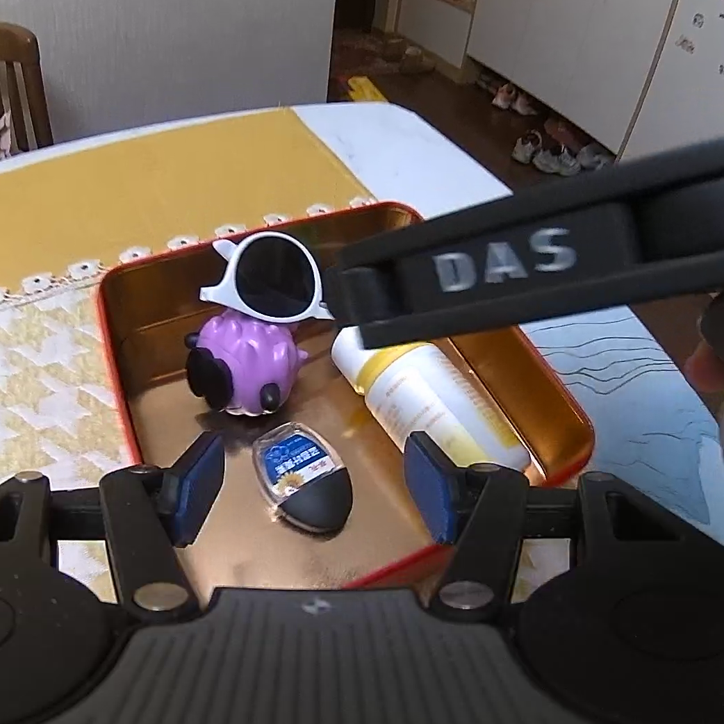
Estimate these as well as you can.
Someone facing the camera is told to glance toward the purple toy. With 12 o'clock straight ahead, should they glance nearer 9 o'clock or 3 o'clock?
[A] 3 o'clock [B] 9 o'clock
[A]
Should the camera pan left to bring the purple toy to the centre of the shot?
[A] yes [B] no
[A]
